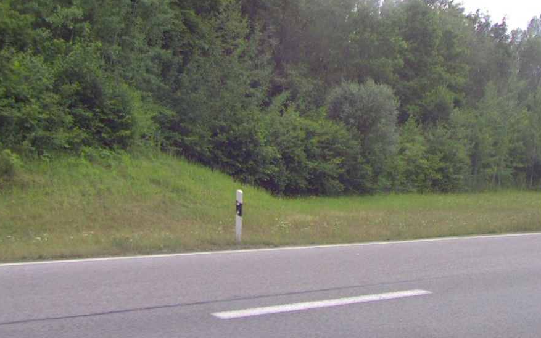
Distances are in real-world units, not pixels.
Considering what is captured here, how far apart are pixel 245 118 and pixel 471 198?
37.0ft

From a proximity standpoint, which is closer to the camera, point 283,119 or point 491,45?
point 283,119

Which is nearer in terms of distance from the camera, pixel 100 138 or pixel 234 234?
pixel 234 234

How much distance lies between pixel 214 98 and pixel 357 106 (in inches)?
442

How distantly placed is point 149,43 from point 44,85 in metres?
6.81

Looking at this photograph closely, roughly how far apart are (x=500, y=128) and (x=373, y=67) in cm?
1274

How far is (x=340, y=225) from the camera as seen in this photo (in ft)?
51.2

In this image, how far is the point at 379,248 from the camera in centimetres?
1085

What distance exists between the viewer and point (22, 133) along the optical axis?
15485 millimetres

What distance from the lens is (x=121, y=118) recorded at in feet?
62.1

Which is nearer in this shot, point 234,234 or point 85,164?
point 234,234

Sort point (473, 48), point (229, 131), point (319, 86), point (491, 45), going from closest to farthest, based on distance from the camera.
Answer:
point (229, 131), point (319, 86), point (473, 48), point (491, 45)

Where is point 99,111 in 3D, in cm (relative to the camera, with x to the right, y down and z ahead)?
(-519, -168, 1807)

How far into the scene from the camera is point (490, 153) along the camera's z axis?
46.3 metres

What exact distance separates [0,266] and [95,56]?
11.7 meters

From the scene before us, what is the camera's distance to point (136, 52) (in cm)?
2154

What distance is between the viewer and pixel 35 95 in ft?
54.5

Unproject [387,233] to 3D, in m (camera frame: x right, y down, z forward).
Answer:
(2.51, 1.34, 13.38)

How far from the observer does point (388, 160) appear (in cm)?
3785

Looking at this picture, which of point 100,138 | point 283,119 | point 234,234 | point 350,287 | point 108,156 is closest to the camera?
point 350,287

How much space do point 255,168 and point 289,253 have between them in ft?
56.0

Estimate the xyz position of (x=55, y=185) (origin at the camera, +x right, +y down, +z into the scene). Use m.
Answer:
(-5.31, 0.40, 14.67)

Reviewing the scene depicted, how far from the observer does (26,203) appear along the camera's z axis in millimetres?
13546
